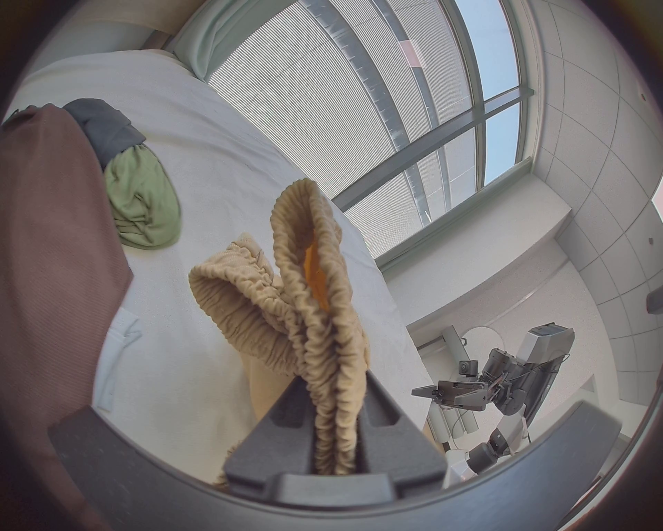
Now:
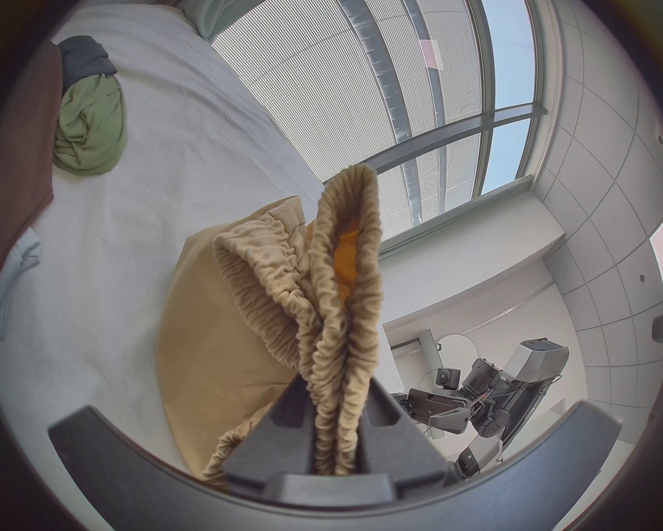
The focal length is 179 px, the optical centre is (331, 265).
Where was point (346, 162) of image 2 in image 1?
[353, 178]
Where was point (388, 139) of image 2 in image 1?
[386, 145]
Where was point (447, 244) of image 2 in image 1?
[459, 240]
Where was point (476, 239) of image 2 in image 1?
[486, 230]
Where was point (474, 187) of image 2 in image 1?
[477, 178]
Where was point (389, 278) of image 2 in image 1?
[406, 281]
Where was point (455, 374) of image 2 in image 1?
[474, 364]
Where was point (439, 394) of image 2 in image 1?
[462, 381]
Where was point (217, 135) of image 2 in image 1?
[245, 185]
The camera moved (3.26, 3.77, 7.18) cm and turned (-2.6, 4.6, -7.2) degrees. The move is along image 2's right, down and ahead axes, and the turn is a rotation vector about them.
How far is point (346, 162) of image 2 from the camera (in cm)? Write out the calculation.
Match in image 1: (353, 178)
Lens distortion: too large to triangulate
Estimated depth: about 130.7 cm
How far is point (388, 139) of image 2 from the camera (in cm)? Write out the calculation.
Match in image 1: (386, 145)
Lens distortion: too large to triangulate
Estimated depth: about 119.5 cm
